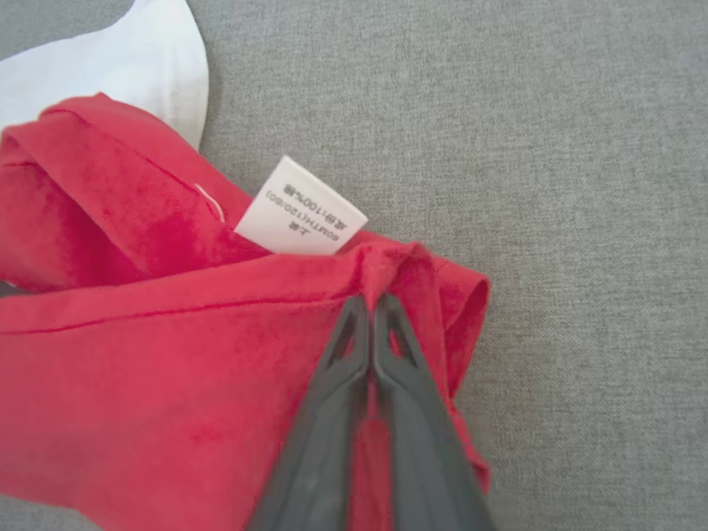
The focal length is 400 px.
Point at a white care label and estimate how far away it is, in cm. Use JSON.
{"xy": [300, 209], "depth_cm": 10.5}
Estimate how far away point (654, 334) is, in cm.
12.1
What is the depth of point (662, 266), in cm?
12.4
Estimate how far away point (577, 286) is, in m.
0.13
